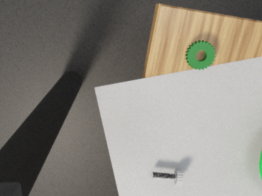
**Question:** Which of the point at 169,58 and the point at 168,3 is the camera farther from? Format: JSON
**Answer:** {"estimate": "point at 168,3"}

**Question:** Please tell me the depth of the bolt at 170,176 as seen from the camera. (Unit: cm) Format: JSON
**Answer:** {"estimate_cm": 34.5}

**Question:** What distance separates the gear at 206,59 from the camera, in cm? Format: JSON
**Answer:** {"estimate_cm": 30.4}

